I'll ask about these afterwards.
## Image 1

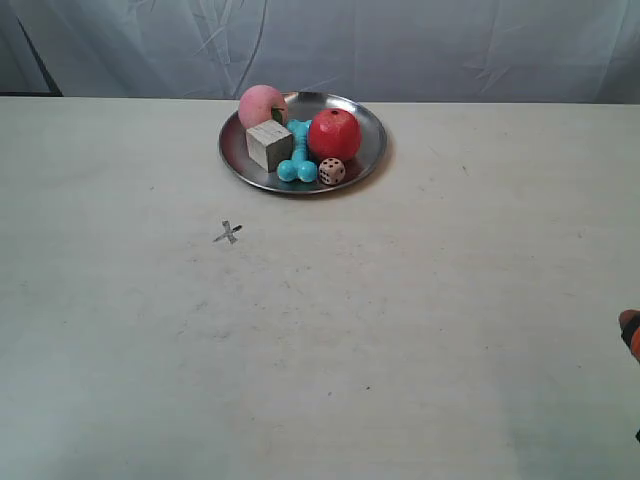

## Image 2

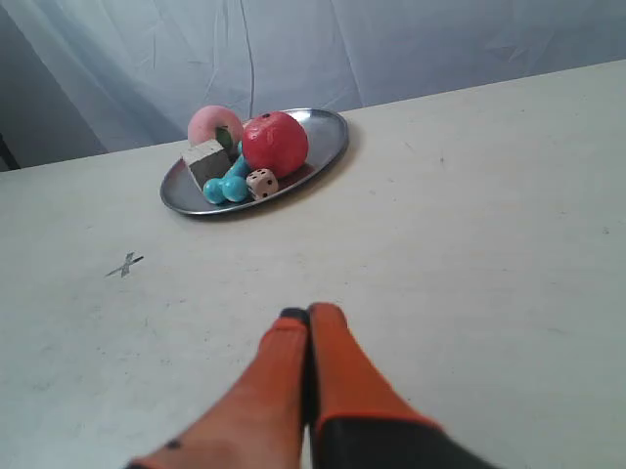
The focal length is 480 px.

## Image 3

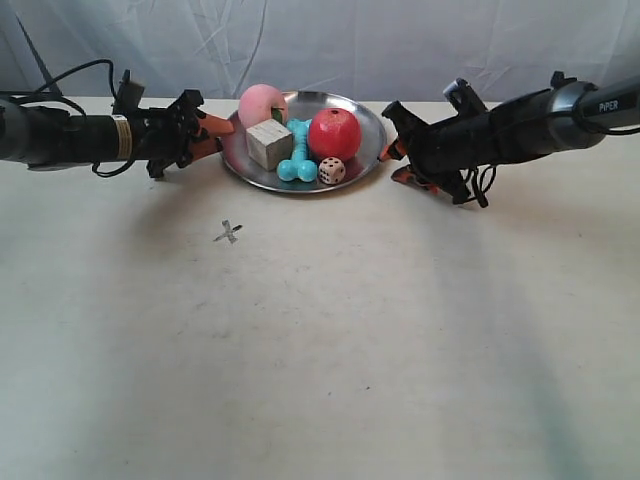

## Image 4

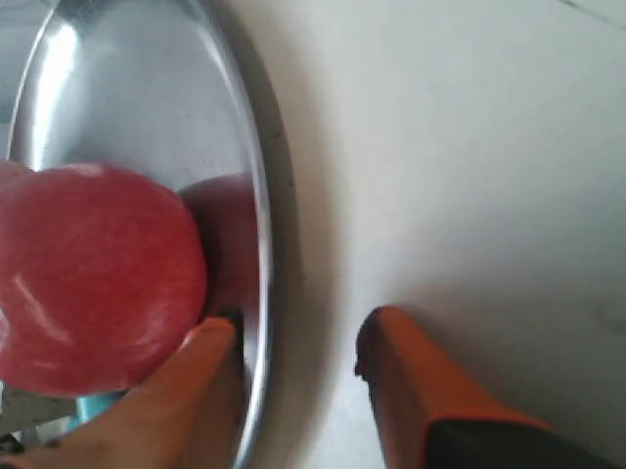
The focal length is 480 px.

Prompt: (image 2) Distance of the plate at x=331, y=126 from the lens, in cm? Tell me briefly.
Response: Around 67.1 cm.

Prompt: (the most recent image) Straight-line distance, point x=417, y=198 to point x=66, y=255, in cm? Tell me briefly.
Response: Around 9.4 cm, point to point.

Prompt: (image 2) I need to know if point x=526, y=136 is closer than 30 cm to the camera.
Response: No

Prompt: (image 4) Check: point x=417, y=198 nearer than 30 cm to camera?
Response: Yes

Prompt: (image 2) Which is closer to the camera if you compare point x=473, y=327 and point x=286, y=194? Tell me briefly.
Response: Closer: point x=473, y=327

